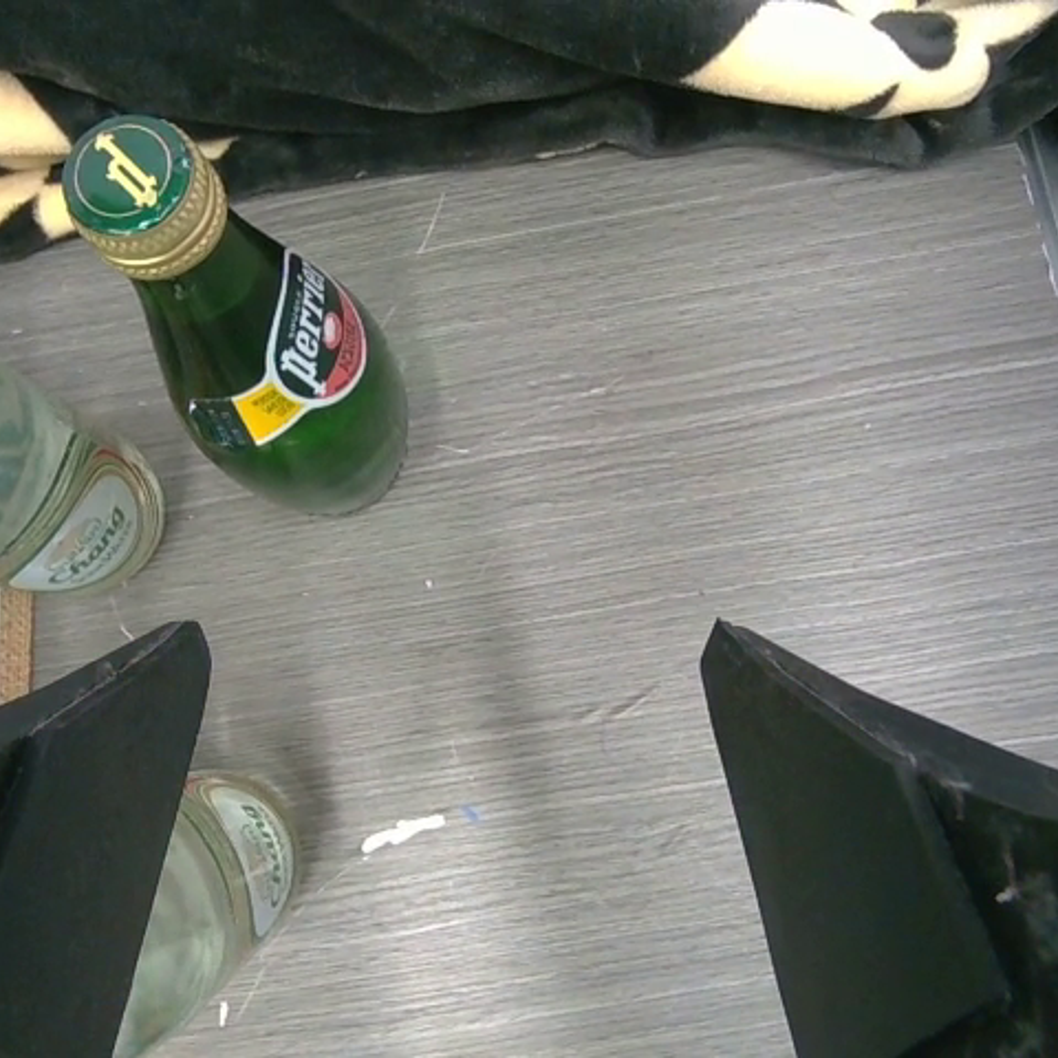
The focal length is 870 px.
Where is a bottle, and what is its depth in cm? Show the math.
Position in the image: (283, 380)
Edge pixels: (165, 383), (294, 254)
Size in the image = sqrt((294 - 165)**2 + (383 - 254)**2) = 182 px
True size ~ 4.7 cm
Distance = focal length * true size / size in the image = 870 * 4.7 / 182 = 22.5 cm
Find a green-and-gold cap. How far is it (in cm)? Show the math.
Position in the image: (146, 197)
Edge pixels: (95, 243), (195, 144)
Size in the image = sqrt((195 - 95)**2 + (243 - 144)**2) = 141 px
True size ~ 2.6 cm
Distance = focal length * true size / size in the image = 870 * 2.6 / 141 = 16.0 cm
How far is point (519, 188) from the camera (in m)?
0.353
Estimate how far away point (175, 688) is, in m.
0.136
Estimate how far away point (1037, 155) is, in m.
0.347
